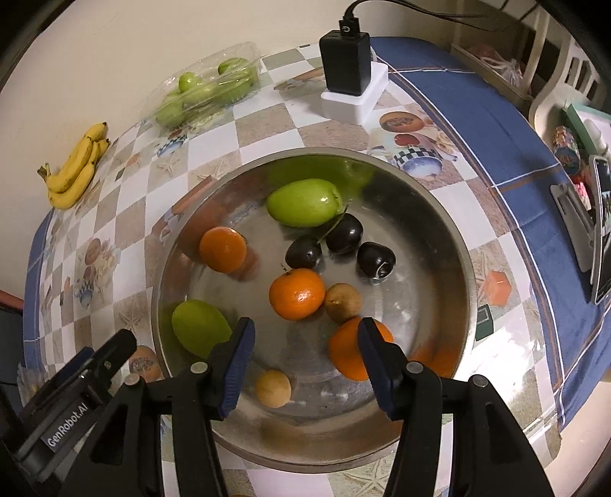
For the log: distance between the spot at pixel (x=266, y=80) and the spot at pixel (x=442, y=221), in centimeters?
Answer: approx 31.8 cm
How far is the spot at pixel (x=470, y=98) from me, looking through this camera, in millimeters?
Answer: Depth: 206 mm.
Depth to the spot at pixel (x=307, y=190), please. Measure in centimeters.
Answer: I'd say 15.9 cm.
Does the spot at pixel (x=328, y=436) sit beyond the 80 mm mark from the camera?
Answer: Yep
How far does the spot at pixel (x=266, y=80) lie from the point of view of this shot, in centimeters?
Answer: Approximately 27.0 cm.
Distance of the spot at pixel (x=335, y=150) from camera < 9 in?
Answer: Yep
